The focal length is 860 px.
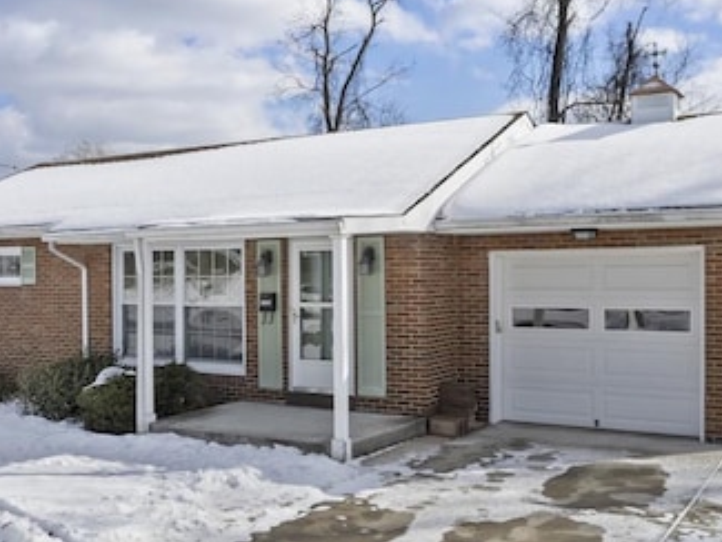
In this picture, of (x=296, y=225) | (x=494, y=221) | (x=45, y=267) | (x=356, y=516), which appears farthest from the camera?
(x=45, y=267)

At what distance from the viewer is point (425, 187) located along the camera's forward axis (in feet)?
33.1

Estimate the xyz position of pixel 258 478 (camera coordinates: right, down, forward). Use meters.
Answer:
(-0.91, 1.85, 7.58)

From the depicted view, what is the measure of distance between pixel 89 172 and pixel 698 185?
35.8 ft

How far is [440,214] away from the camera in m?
10.4

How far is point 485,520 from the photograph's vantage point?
6.54 meters

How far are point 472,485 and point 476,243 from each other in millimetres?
3784

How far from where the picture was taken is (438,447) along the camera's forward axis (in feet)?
30.2

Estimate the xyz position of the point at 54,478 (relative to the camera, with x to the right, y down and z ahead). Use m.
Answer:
(-2.79, 1.90, 7.50)

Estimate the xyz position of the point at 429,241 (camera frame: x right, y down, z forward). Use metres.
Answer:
(0.79, -0.35, 10.35)

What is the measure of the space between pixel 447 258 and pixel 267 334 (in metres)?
2.44

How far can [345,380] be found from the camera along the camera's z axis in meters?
8.41

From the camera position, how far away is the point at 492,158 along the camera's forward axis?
12041mm

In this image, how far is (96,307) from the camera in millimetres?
12093

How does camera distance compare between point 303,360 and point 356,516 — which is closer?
point 356,516

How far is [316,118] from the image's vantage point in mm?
30078

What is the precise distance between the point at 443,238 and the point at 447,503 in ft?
14.1

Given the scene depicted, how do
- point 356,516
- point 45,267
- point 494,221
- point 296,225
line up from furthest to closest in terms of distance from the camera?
point 45,267 → point 494,221 → point 296,225 → point 356,516

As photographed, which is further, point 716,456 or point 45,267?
point 45,267

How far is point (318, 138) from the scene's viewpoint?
14441 mm

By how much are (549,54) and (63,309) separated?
17591 mm

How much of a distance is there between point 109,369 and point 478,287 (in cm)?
466

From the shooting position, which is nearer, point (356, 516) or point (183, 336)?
point (356, 516)
